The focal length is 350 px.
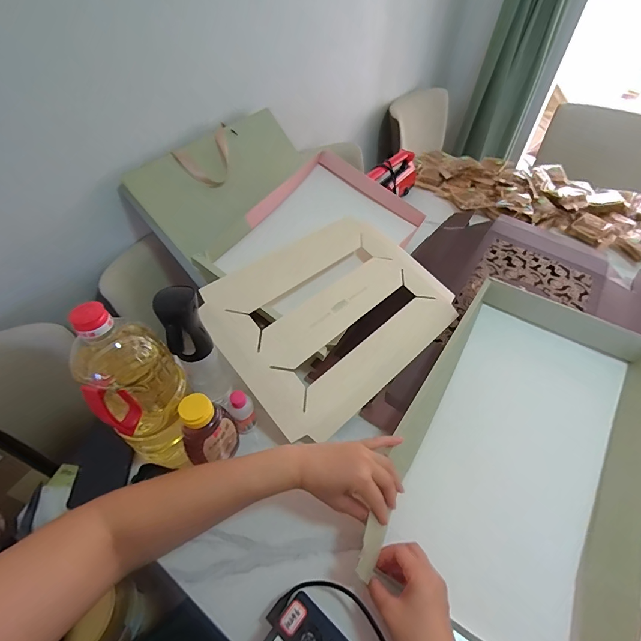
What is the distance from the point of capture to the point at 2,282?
0.638 metres

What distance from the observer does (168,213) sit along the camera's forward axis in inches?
28.62

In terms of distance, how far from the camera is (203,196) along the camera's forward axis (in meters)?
0.778

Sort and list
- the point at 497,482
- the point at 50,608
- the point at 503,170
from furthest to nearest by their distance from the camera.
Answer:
the point at 503,170
the point at 497,482
the point at 50,608

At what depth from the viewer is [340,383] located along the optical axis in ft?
1.913

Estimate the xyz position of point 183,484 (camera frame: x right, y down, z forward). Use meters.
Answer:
(-0.153, 0.183, 0.388)

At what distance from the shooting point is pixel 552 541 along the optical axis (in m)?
0.597

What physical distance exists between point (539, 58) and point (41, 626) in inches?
80.36

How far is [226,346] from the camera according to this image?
0.539 metres

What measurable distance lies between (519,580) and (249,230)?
0.805 meters

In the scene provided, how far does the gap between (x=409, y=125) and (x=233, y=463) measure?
148.7 centimetres

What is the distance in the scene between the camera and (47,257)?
26.60 inches

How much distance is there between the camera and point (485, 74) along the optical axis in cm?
148.4

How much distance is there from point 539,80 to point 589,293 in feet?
4.165

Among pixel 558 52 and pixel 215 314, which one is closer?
pixel 215 314

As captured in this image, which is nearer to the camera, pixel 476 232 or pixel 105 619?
pixel 105 619

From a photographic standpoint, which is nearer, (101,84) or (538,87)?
(101,84)

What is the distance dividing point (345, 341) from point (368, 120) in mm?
1046

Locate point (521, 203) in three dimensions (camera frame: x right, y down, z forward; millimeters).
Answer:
(534, -311, 921)

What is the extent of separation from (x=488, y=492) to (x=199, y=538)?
56.1 cm

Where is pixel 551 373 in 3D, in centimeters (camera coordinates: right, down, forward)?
(45.3, 10.3, 68.2)

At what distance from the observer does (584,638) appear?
0.382 metres

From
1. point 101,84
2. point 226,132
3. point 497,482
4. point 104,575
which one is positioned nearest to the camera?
point 104,575
